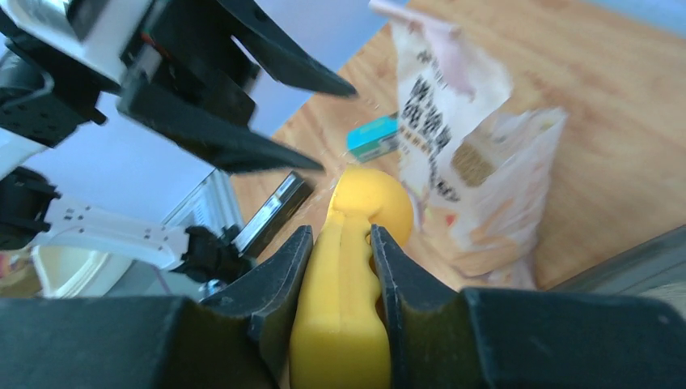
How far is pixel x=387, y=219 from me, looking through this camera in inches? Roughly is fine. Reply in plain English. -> Looks like 7 inches.
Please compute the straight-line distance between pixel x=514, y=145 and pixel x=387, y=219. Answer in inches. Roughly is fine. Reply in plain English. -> The distance is about 6 inches.
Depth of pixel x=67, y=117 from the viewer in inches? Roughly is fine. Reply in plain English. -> 10 inches.
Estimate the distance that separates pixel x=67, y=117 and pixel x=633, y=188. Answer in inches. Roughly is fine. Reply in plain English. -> Looks like 22 inches.
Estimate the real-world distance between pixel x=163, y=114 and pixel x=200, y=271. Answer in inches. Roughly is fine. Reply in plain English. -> Best guess: 18 inches.
